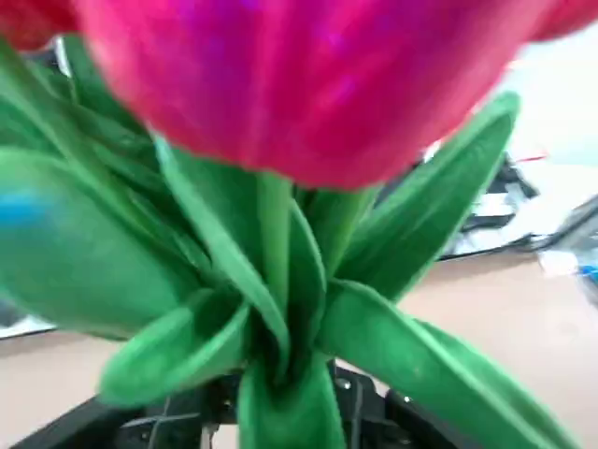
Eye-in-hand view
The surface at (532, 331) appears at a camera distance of 663 millimetres.
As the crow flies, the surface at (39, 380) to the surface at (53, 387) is 31 millimetres.
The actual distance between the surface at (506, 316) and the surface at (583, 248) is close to 240 millimetres.
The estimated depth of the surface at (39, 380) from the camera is 622 millimetres.
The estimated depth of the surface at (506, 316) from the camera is 676 millimetres.
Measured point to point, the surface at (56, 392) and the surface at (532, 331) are 851 millimetres apart.
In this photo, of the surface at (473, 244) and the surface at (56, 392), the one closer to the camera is the surface at (56, 392).
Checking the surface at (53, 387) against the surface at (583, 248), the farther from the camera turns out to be the surface at (583, 248).
